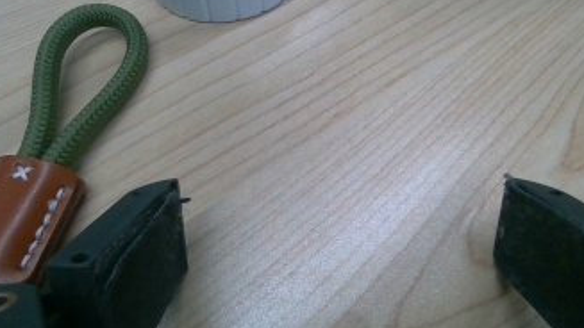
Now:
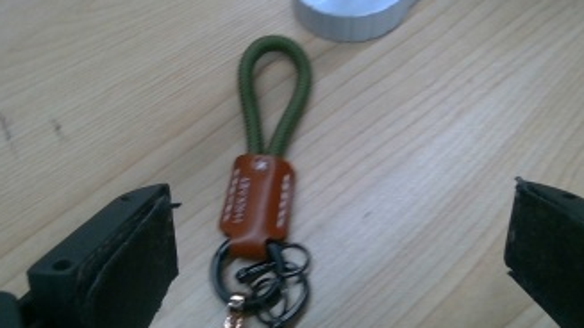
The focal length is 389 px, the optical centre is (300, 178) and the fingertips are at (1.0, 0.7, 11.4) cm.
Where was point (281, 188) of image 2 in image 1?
[47, 206]
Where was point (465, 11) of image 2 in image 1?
out of view
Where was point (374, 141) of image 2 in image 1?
[213, 148]
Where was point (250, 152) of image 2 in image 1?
[19, 154]
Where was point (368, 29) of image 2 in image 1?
[233, 4]
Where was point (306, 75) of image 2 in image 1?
[133, 57]
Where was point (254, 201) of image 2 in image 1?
out of view
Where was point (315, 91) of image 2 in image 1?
[150, 80]
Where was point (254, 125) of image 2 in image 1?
[40, 121]
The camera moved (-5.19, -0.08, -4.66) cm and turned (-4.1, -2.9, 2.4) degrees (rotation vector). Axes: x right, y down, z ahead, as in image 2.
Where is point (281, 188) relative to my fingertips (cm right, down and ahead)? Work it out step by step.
In image 1: (47, 206)
Lens distortion: small
Corrected for the turn = (47, 206) rotated by (4.1, 2.9, -2.4) degrees = (76, 187)
Parallax in x = 76 - 281 = -205 px
Pixels from centre = 76 - 300 = -224 px
Depth = (focal length × move right - pixels from centre × move ahead) / parallax = (389 × (-5.19) - (-224) × (-4.66)) / (-205) = (-2018.91 - 1043.84) / (-205) = -3062.75 / (-205) = 14.9 cm
Right of the camera = (x - centre x) × depth / focal length = (281 - 300) × 14.9 / 389 = -0.7 cm
Down from the camera = (y - centre y) × depth / focal length = (188 - 178) × 14.9 / 389 = 0.4 cm
From the fingertips = (right, down, depth) - fingertips = (-0.7, 0.4, 14.9) - (1.0, 0.7, 11.4) = (-1.7, -0.3, 3.5) cm
Would the fingertips close on that exact spot? no
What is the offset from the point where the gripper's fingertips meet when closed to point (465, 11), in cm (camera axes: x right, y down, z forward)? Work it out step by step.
In image 1: out of view, so can't triangulate
Estimated depth ≈ 18.9 cm
Right of the camera = (x - centre x) × depth / focal length = (465 - 300) × 18.9 / 389 = 8.0 cm
Down from the camera = (y - centre y) × depth / focal length = (11 - 178) × 18.9 / 389 = -8.1 cm
From the fingertips = (right, down, depth) - fingertips = (8.0, -8.1, 18.9) - (1.0, 0.7, 11.4) = (7.0, -8.8, 7.5) cm
Would the fingertips close on that exact spot? no
